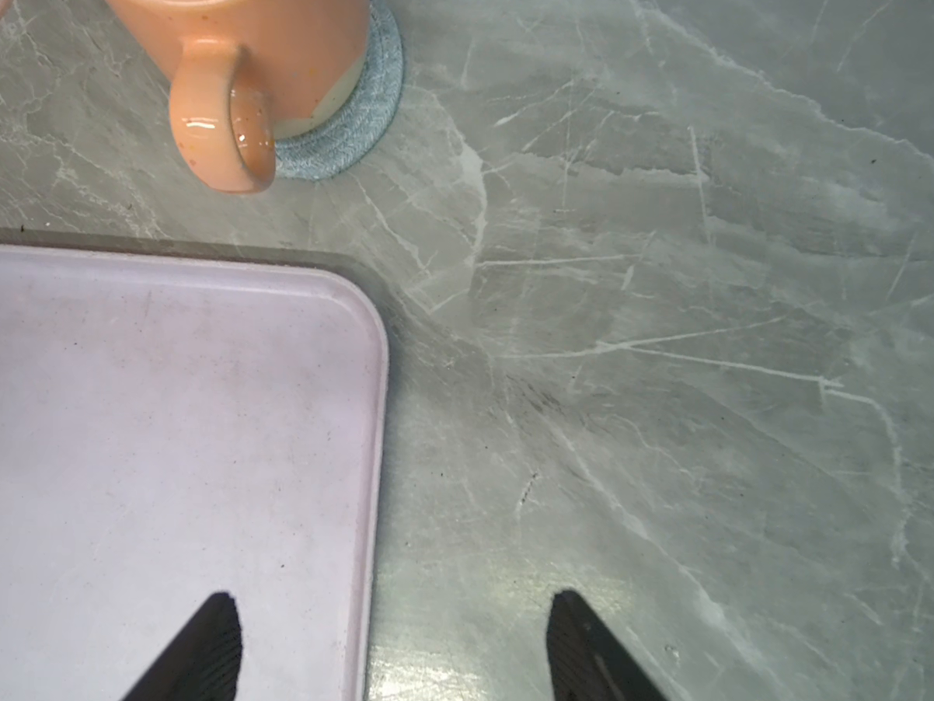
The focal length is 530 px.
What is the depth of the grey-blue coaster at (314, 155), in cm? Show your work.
Real span ≈ 7.9 cm
Edge pixels: (303, 179), (399, 32)
Span in pixels = sqrt((399 - 303)^2 + (179 - 32)^2) = 176 px
Depth = focal length * real span / span in pixels = 530 * 7.9 / 176 = 23.8 cm
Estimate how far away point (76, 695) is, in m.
0.215
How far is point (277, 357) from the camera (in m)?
0.228
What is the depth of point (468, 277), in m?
0.231
